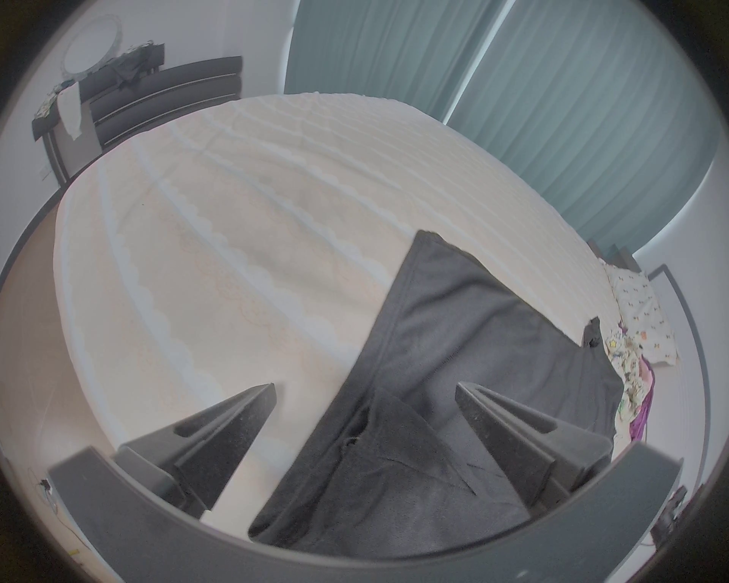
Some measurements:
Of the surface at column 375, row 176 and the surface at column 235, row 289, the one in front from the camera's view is the surface at column 235, row 289.
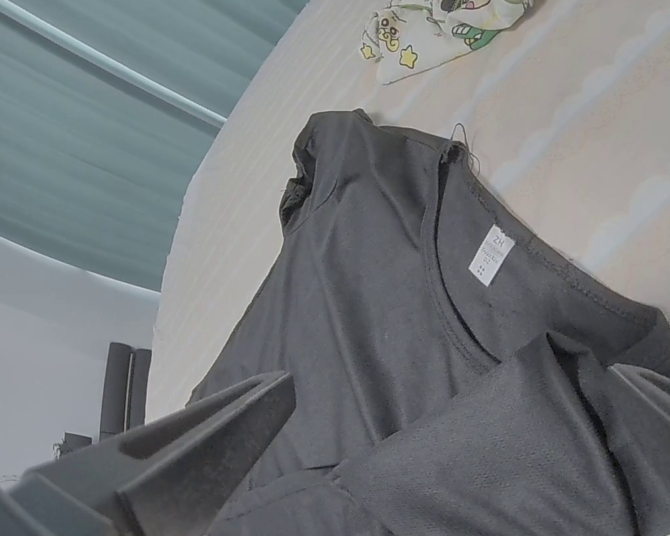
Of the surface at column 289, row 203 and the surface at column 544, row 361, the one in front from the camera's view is the surface at column 544, row 361.
